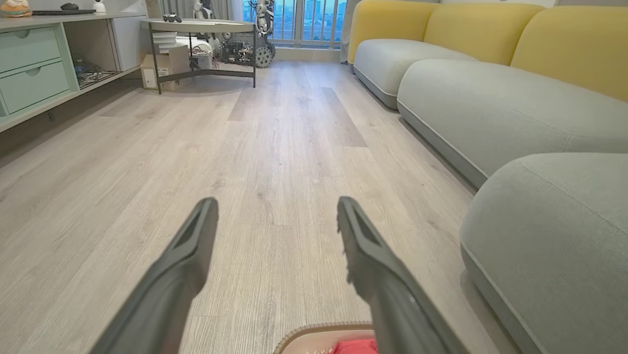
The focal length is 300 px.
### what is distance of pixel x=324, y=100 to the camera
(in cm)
Roughly 210.0 cm.

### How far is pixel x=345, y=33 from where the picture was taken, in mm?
Roughly 3543 mm.

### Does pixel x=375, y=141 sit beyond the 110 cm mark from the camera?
Yes.

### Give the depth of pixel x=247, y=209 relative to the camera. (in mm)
Roughly 951 mm.

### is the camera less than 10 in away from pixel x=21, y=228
No.

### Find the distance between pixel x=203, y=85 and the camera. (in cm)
Roughly 228.2 cm.

